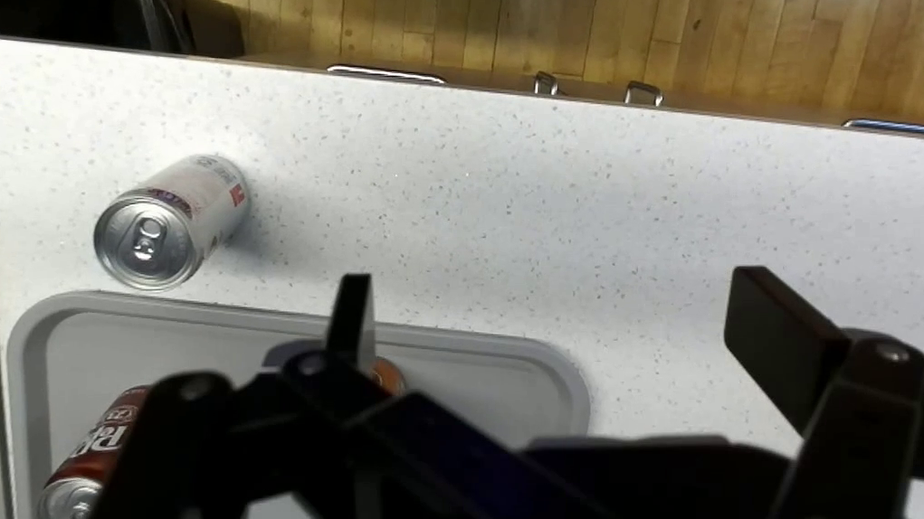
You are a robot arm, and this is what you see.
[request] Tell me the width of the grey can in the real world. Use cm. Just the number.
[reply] 5.1
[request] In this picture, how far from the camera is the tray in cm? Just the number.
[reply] 47.7
